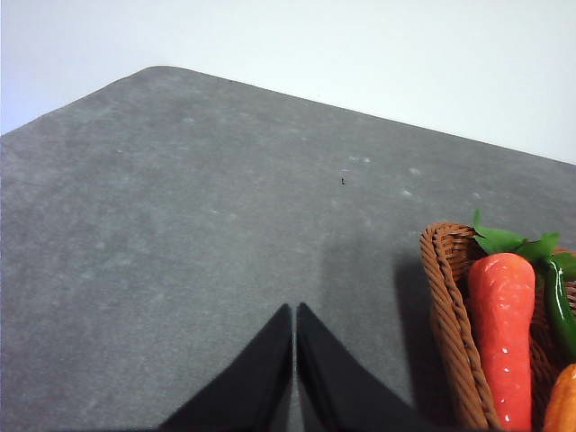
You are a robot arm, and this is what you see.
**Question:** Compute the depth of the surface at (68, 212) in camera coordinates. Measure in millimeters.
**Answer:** 336

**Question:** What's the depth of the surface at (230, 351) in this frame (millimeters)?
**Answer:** 258

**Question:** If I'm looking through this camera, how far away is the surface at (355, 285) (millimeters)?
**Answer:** 336

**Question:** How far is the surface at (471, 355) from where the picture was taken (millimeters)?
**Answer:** 203

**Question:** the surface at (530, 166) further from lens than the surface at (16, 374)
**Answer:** Yes

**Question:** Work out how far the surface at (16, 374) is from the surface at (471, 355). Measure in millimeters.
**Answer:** 235

